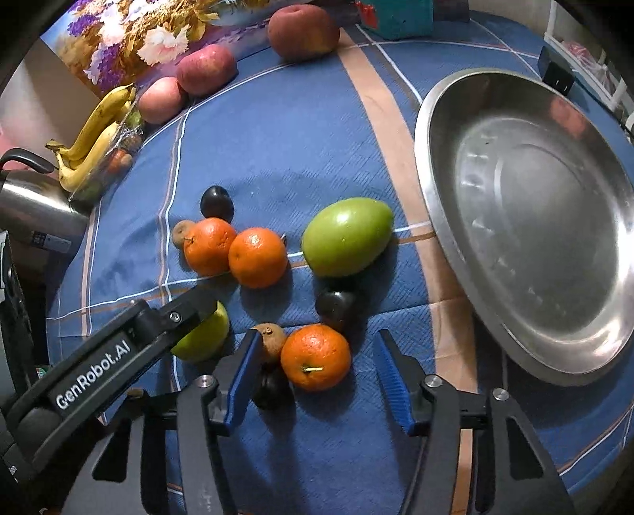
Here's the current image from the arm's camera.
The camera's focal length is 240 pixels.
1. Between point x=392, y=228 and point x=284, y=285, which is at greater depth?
point x=284, y=285
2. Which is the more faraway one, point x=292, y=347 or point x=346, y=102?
point x=346, y=102
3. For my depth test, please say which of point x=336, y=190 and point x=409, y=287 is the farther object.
point x=336, y=190
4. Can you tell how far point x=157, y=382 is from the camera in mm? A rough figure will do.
174 mm
